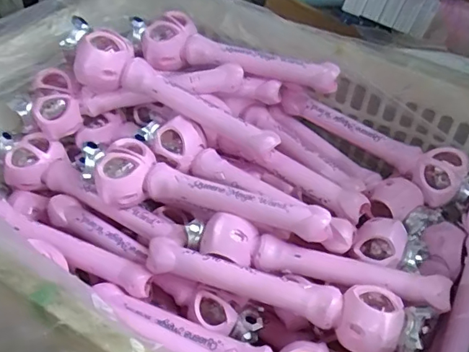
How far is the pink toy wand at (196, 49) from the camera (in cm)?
82.8
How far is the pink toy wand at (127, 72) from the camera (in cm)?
74.6
